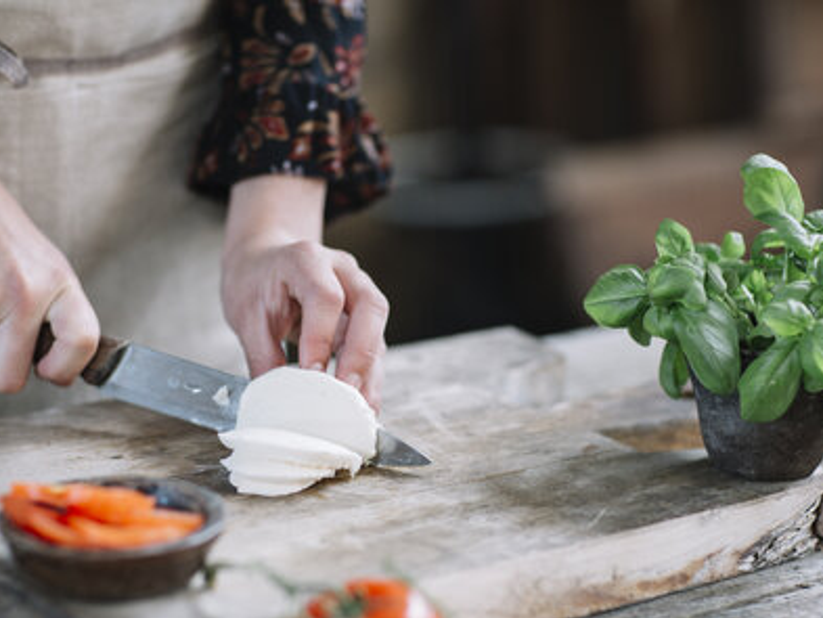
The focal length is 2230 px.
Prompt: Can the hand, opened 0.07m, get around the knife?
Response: Yep.

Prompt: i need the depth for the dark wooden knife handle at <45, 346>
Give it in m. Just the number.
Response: 1.37

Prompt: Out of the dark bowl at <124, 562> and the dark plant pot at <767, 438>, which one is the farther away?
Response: dark plant pot

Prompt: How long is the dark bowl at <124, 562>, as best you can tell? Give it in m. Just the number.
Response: 0.10

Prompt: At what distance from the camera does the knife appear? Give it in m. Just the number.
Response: 1.35

